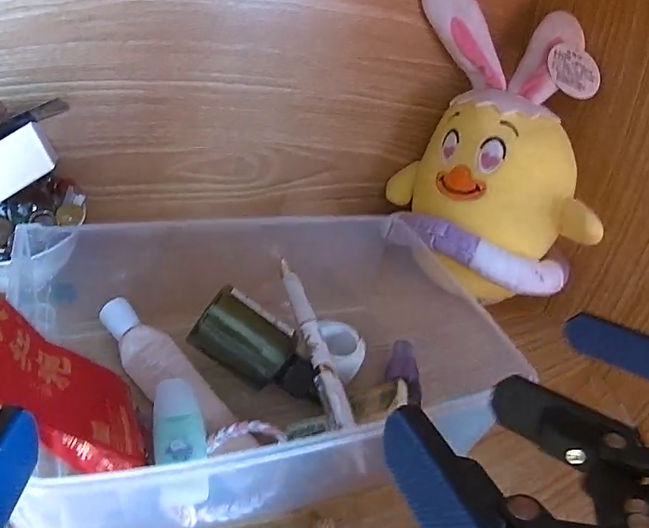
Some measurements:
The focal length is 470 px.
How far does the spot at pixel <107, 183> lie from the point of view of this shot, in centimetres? 33.4
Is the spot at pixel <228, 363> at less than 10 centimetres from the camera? no
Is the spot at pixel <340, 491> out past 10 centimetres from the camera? yes
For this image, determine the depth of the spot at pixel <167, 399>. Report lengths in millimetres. 217
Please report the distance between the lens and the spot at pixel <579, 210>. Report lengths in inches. 12.5
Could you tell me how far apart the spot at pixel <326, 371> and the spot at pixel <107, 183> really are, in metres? 0.225
